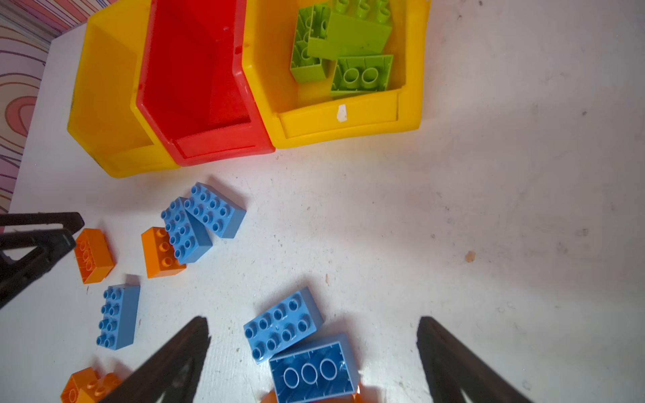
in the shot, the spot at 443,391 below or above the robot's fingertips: Below.
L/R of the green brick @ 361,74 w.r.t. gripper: Right.
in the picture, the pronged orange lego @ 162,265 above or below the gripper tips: Above.
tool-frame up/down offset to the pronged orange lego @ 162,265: Down 7 centimetres.
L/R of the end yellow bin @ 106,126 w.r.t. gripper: Left.
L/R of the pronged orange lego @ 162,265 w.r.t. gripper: Left.
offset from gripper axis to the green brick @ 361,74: Right 4 centimetres, up 9 centimetres.
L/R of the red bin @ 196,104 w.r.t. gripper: Left.
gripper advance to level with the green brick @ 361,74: 16 centimetres.
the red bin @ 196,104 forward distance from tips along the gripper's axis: 22 centimetres.
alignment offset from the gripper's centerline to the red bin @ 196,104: Left 14 centimetres, up 6 centimetres.
